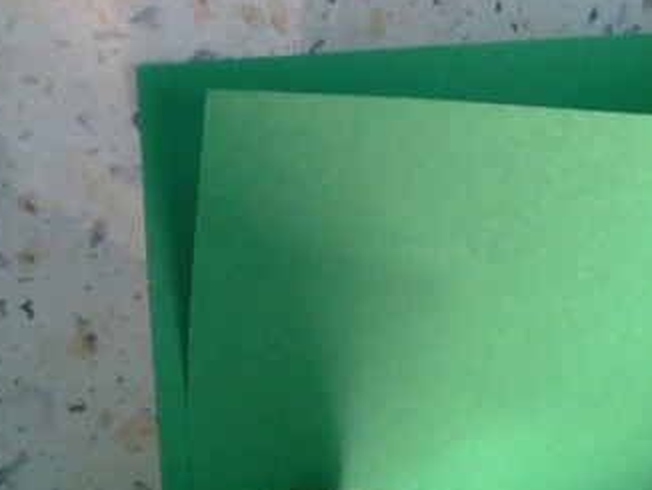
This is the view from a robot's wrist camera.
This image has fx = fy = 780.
Query: What's the camera-distance offset of the paper at pixel (x=483, y=289) beyond the spot at (x=43, y=289)?
Result: 0.021 metres
Query: How far from the camera would you say the spot at (x=245, y=473) is?
Result: 0.083 metres
Query: Please estimate how far the paper at pixel (x=483, y=289) lies from the spot at (x=131, y=193).
Result: 0.040 metres
Query: Roughly how far is the spot at (x=43, y=289) from the spot at (x=243, y=227) in the actual scene?
Result: 0.019 metres
Query: What distance is the spot at (x=243, y=227) from the camera at?
Result: 0.073 metres
Query: What is the Euclidean distance between the spot at (x=511, y=377) and the spot at (x=481, y=475)?
Result: 0.016 metres
Query: Is the spot at (x=131, y=193) more in the foreground than the spot at (x=481, y=475)? Reply YES or NO.
Result: YES
Query: dist the spot at (x=241, y=237) to the spot at (x=245, y=473)?
Result: 0.027 metres
